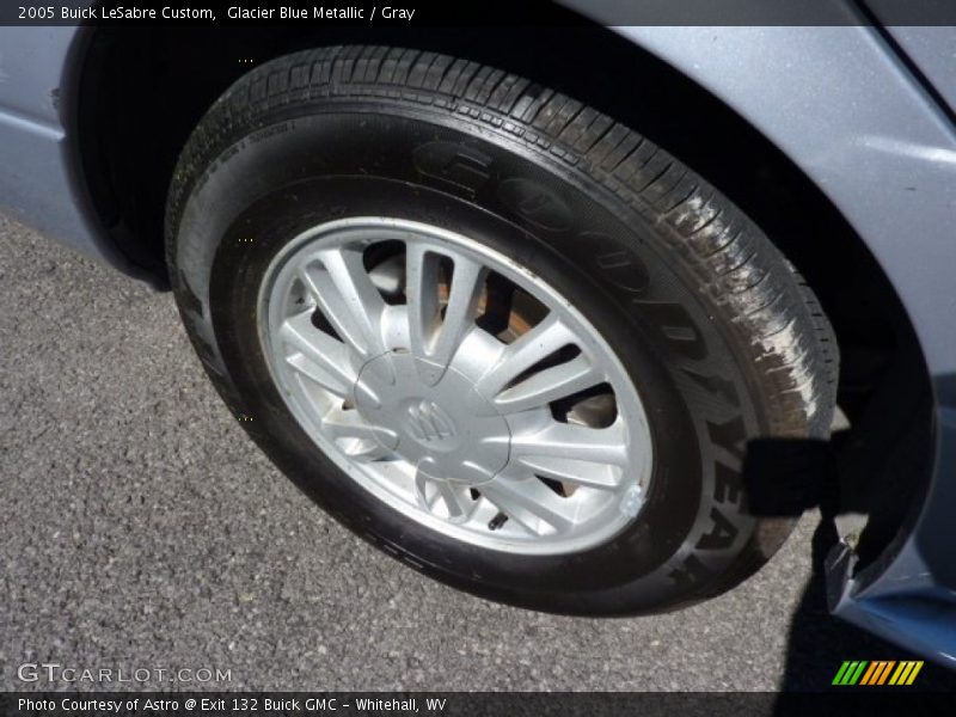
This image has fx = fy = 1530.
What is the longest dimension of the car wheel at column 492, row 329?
Physically, the car wheel at column 492, row 329 is about 0.65 m in length.

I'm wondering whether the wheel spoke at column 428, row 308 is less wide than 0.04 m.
no

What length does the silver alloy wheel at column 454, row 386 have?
The physical length of the silver alloy wheel at column 454, row 386 comes to roughly 0.42 m.

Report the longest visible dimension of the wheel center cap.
At full length, the wheel center cap measures close to 0.16 m.

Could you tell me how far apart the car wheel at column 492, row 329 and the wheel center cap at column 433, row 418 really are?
The direct distance between the car wheel at column 492, row 329 and the wheel center cap at column 433, row 418 works out to 0.10 m.

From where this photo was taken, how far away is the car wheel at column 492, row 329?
The distance between the lens and the car wheel at column 492, row 329 is 1.49 m.

